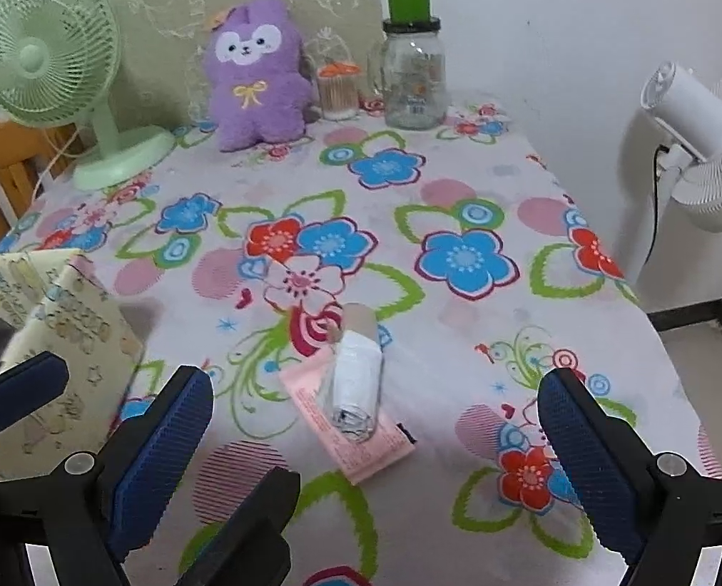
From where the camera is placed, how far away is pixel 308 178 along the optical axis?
18.28 inches

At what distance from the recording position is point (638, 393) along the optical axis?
9.17 inches

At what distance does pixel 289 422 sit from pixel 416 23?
45.0 centimetres

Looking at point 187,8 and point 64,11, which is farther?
point 187,8

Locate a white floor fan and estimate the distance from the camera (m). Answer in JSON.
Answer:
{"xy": [720, 142], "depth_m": 0.470}

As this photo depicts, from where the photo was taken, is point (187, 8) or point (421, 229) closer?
point (421, 229)

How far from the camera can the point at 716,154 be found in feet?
1.596

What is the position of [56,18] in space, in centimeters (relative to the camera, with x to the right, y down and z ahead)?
(-35.3, -29.8, 33.4)

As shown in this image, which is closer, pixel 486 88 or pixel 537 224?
pixel 537 224

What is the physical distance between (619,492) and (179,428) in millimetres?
95

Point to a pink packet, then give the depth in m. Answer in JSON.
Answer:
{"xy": [380, 454], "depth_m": 0.229}

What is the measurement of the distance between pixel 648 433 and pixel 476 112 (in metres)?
0.491

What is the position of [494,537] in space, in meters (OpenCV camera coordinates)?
(0.065, 0.124, 0.188)

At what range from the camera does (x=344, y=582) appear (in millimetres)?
181

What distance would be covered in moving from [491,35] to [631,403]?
576 mm

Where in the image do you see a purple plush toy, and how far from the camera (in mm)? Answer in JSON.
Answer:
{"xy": [257, 74], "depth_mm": 499}

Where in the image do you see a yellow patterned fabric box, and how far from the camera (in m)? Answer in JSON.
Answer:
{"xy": [71, 327], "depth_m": 0.219}

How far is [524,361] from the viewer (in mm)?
266

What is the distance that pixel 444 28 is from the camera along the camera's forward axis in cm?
56.5

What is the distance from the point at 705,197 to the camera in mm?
506

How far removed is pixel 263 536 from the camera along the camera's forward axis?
0.297ft
